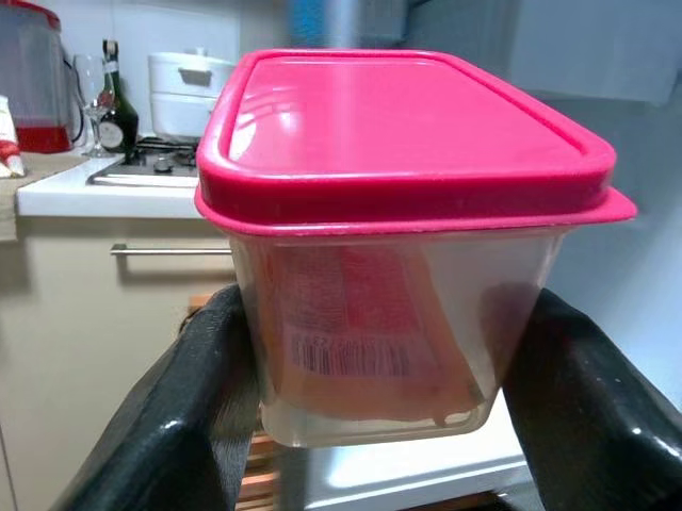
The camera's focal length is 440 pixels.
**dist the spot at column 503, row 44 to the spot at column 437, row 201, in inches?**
About 13.2 inches.

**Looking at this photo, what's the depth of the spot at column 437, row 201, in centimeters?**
About 5.8 centimeters.

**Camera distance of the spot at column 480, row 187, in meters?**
About 0.058 meters.

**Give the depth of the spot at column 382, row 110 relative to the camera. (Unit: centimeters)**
About 8.6 centimeters.

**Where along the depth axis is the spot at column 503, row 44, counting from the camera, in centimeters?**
About 33.4 centimeters.

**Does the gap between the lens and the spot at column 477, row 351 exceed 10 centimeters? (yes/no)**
No.

